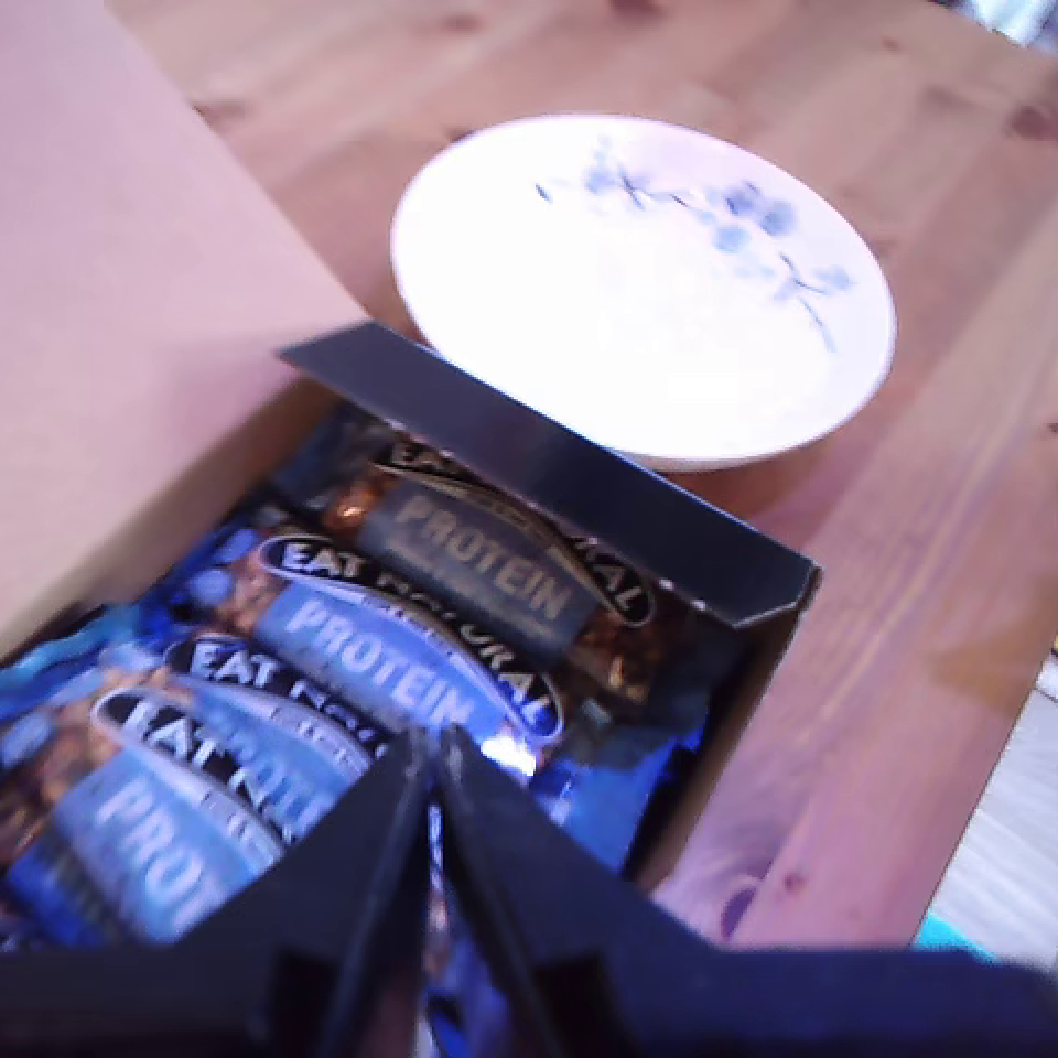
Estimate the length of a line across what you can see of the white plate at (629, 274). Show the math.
Physical size ≈ 19.5 cm
Opposite edges: (421, 171), (870, 396)
Size in the image = √((870 − 421)² + (396 − 171)²) = 502 px
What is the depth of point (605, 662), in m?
0.262
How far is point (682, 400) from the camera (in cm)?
38.9
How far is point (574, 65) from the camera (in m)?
0.538
